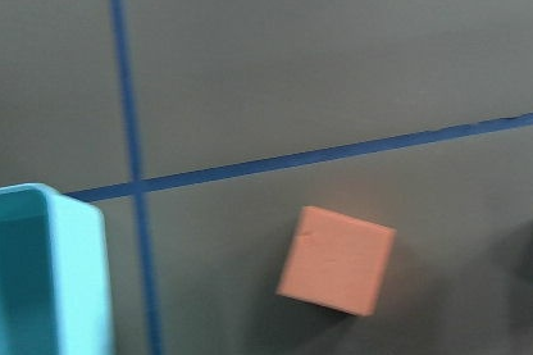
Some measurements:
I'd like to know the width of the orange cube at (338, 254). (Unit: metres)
0.064 m
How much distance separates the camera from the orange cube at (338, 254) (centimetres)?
40.1 cm
